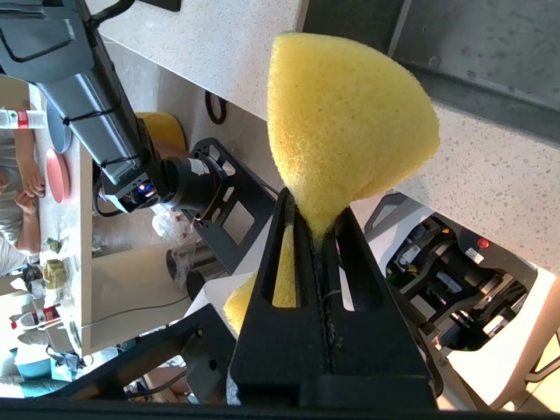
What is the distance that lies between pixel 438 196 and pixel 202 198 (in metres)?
0.377

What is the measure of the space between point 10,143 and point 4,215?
345 millimetres

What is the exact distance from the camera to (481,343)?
40.50 inches

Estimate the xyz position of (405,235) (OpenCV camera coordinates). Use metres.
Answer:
(0.373, 0.075, 1.125)

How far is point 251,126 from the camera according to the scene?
1937 millimetres

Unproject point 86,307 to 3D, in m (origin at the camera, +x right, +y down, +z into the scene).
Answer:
(-0.799, 0.400, 1.532)

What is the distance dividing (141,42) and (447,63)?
0.608 m

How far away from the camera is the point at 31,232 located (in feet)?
5.861

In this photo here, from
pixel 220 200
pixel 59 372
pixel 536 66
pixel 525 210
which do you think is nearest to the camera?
pixel 525 210

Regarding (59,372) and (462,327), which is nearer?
(462,327)

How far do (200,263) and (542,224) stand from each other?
76.12 inches

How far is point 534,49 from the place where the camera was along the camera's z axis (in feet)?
1.554

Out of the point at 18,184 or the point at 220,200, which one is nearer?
the point at 220,200

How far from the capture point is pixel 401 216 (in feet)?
3.688

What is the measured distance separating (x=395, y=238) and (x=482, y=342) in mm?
361

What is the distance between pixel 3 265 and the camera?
11.659 feet

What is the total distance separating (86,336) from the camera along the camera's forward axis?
5.216ft

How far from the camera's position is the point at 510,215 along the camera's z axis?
13.71 inches

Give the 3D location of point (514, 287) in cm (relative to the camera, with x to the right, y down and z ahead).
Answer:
(65.1, 21.4, 104.3)

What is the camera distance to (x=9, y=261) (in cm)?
354.9

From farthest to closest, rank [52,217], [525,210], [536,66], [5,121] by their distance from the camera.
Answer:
1. [52,217]
2. [5,121]
3. [536,66]
4. [525,210]

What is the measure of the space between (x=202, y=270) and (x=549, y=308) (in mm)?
1567
